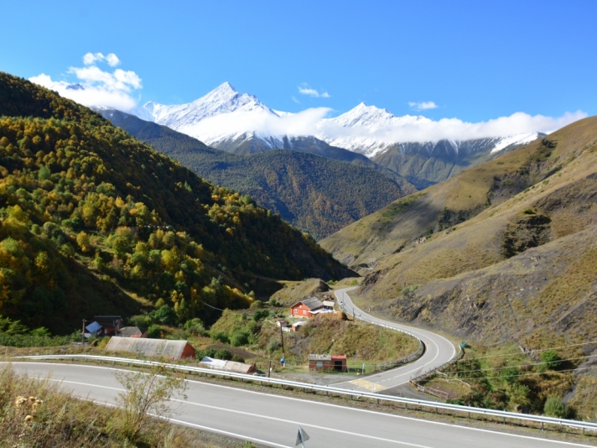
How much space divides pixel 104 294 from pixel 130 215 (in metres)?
22.7

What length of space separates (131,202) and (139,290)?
24718 millimetres

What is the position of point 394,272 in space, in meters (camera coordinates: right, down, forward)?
(15.79, 7.94, 65.14)

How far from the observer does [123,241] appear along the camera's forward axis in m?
57.9

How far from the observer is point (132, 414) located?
9639 millimetres

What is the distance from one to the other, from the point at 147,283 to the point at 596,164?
8304 centimetres

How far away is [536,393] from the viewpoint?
28.2 metres

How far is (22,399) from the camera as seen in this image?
775 centimetres

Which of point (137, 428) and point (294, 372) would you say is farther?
point (294, 372)

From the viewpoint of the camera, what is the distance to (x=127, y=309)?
4992 cm

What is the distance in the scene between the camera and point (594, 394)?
26.3 m

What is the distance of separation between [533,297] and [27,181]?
2906 inches

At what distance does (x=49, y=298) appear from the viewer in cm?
4114

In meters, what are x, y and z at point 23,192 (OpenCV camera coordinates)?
(-40.95, -4.66, 59.81)

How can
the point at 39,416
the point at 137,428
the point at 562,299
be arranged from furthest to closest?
the point at 562,299, the point at 137,428, the point at 39,416

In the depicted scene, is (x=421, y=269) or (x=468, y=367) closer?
(x=468, y=367)

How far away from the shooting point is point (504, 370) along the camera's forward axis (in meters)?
29.6

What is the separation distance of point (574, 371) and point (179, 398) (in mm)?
28278

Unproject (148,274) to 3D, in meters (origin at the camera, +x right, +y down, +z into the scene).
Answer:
(-21.15, 7.19, 56.61)

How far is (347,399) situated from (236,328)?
3716cm

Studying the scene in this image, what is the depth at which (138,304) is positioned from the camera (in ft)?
171

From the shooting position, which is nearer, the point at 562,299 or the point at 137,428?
the point at 137,428

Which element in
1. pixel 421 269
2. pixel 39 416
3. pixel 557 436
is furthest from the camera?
pixel 421 269
